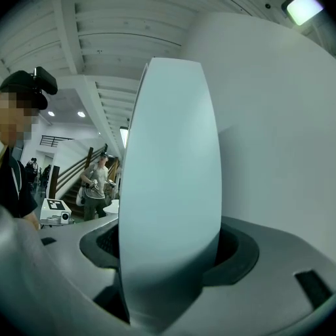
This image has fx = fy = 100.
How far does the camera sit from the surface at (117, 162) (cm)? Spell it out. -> four hundred fifty-four centimetres
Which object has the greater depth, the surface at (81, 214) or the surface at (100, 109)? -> the surface at (81, 214)
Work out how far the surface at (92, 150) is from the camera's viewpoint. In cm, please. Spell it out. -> four hundred ten centimetres
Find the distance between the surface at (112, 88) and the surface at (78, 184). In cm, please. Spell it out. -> four hundred ten centimetres
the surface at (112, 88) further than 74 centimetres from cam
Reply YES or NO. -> YES
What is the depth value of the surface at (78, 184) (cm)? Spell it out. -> three hundred thirty-three centimetres
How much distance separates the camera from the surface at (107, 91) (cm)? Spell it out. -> one hundred twenty-seven centimetres
